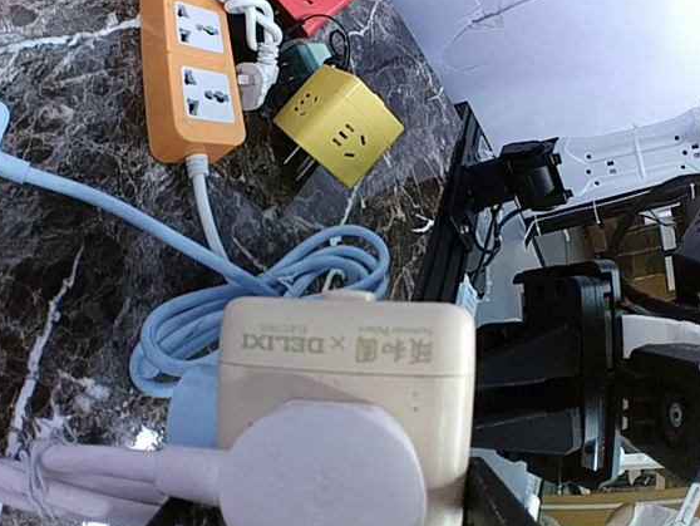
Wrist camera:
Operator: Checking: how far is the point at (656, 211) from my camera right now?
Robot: about 26.8in
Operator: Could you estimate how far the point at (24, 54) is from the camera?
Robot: about 6.3in
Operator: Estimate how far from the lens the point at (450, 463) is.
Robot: about 3.1in
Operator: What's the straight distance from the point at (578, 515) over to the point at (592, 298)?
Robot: about 66.2in
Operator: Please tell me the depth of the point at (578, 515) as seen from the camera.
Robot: about 51.0in
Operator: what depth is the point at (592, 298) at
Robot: about 5.9in
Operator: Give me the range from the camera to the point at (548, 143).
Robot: about 18.9in
